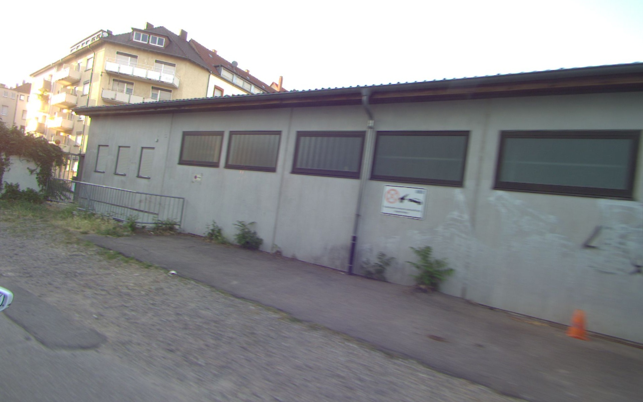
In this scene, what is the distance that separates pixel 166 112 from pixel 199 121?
5.53 feet

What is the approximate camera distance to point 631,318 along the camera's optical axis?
15.8 feet

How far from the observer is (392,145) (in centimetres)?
694

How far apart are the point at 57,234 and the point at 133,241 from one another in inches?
62.1

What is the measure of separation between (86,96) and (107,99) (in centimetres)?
525

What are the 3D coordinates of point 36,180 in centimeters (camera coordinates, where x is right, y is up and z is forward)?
(-1047, 103, 1208)

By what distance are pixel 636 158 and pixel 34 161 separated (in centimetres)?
1699

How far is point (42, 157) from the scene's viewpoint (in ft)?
40.2

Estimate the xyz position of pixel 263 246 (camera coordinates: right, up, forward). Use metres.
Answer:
(-1.52, -0.90, 8.43)

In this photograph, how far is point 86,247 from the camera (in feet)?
21.8

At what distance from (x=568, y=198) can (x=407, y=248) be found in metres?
2.73

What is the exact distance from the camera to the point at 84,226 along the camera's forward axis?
791cm

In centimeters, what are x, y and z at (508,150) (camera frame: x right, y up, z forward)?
(325, 101, 581)

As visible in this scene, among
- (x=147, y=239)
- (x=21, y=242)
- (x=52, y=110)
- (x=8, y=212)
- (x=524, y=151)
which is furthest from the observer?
(x=52, y=110)

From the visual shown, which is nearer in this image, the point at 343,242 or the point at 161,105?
the point at 343,242

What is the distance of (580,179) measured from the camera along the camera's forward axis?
17.3 ft

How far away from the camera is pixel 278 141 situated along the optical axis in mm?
8442

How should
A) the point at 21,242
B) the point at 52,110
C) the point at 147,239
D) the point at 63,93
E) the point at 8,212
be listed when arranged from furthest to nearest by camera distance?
1. the point at 52,110
2. the point at 63,93
3. the point at 8,212
4. the point at 147,239
5. the point at 21,242

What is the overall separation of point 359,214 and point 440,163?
6.18 feet

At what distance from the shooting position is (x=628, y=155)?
5.02m

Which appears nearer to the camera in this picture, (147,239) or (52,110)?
(147,239)

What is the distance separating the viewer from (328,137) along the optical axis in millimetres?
7712

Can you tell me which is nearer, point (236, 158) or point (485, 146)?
point (485, 146)
